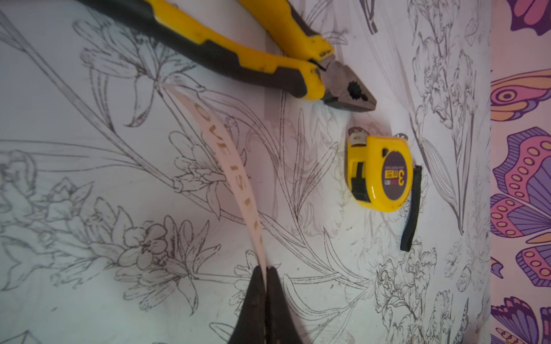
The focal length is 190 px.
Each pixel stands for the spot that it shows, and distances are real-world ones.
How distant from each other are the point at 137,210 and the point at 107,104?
4.5cm

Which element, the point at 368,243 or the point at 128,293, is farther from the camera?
the point at 368,243

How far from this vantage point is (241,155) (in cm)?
11.3

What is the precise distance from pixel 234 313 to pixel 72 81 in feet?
0.449

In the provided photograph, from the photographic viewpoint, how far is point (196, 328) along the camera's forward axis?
0.358ft

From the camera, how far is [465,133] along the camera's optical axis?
275 mm

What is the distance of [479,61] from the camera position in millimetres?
275

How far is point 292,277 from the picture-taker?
140 millimetres

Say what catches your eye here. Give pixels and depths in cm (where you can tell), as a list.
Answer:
- ribbon (235, 178)
- yellow tape measure (379, 173): 13.6 cm

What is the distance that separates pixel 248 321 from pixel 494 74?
507 mm

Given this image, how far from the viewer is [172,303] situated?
0.334ft

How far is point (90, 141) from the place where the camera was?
0.080 m

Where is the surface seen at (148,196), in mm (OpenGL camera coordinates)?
(-55, -13, -92)

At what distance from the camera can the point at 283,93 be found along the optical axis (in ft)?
0.402

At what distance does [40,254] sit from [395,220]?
0.851 feet

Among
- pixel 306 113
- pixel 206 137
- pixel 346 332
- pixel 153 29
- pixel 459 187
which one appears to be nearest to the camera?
pixel 153 29

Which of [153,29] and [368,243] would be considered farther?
[368,243]

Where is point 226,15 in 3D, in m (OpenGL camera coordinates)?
(-0.020, 0.074, -0.101)
